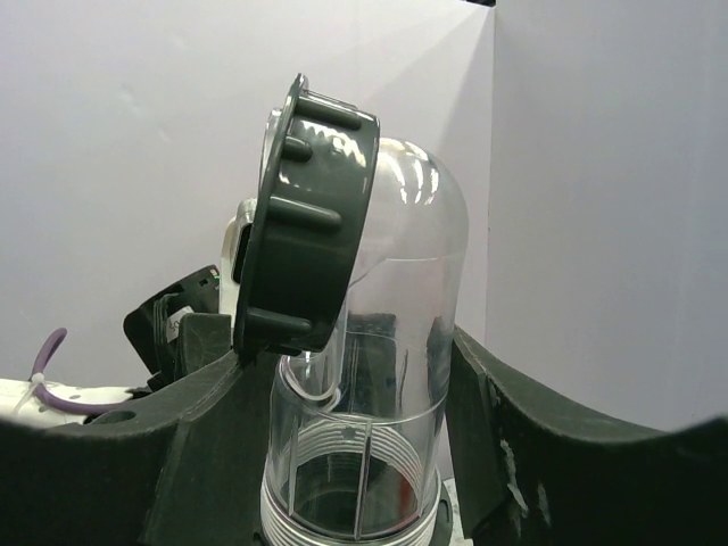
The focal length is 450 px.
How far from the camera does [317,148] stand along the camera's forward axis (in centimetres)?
9.2

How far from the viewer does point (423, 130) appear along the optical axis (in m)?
0.845

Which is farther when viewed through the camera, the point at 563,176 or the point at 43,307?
the point at 563,176

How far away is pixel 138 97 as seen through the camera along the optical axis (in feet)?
2.102

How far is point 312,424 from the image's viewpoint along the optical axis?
11.6 cm

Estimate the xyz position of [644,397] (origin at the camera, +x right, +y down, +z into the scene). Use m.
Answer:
(0.427, 0.182, 0.674)

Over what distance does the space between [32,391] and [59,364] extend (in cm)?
38.5

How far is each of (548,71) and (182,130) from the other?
24.80 inches

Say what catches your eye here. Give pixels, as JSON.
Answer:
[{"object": "clear elbow pipe", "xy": [387, 342]}, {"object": "dark grey ring nut", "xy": [302, 217]}]

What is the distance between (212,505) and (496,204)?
0.912 m

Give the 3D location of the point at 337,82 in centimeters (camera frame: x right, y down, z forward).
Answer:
(-4.6, -33.5, 76.3)

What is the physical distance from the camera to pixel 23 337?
617 millimetres

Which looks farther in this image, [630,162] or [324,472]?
[630,162]

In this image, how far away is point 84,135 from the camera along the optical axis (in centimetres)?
61.9

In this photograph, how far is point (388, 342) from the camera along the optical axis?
0.112 meters

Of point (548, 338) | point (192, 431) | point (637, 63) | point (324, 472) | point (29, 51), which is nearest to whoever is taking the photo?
point (192, 431)

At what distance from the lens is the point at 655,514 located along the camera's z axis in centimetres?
4.4

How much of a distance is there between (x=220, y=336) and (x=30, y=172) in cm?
57.8
